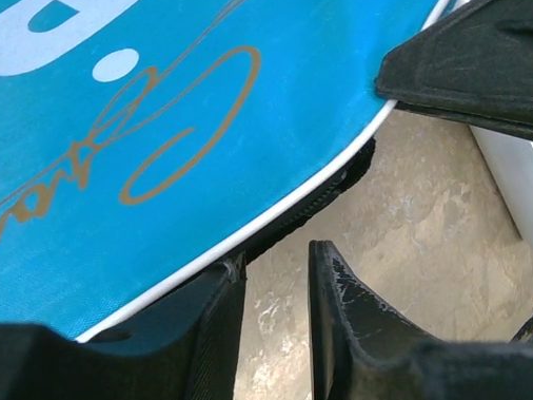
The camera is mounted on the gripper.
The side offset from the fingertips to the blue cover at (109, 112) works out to 6.2 centimeters to the left.
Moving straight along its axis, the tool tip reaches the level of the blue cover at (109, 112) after 4.0 centimeters.
